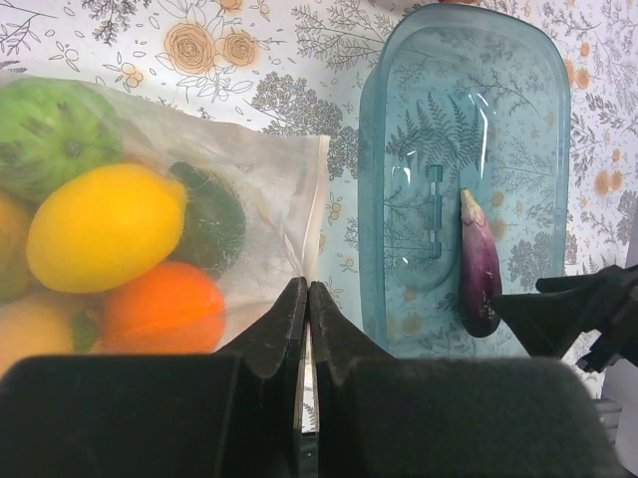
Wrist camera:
(1) On the image's horizontal axis, does the lemon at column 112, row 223 fall left or right of the eggplant?
(1) left
(2) right
Solution: 1
(2) With the lemon as the destination, does the eggplant travel closer to the camera or farther from the camera?
(1) closer
(2) farther
Solution: 1
(3) Fingers open to 7 centimetres. Is the eggplant too wide for them?
(1) Yes
(2) No
Solution: 2
